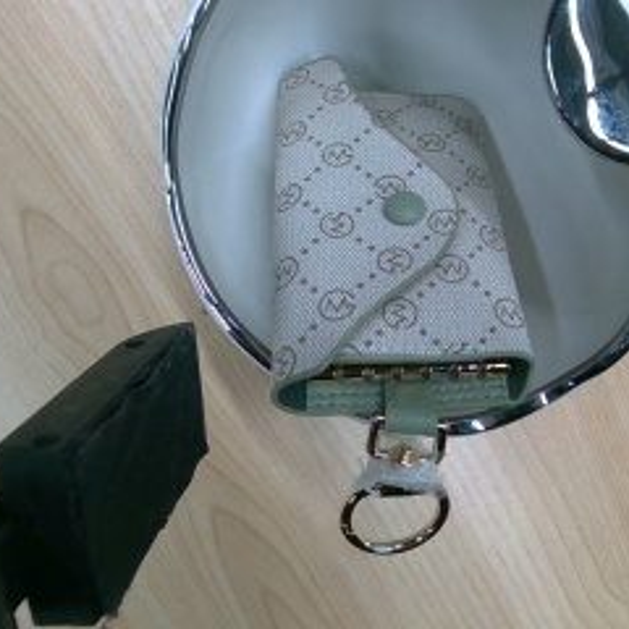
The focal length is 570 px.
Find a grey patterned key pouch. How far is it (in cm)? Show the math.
Position in the image: (399, 349)
Opposite edges: (277, 304), (520, 307)
Size in pixels = sqrt((520 - 277)^2 + (307 - 304)^2) = 243 px
Real size: about 5.9 cm
Distance from the camera = focal length * real size / size in pixels = 570 * 5.9 / 243 = 13.8 cm
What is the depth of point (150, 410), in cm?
7.6
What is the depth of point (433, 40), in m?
0.176
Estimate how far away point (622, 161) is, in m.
0.117
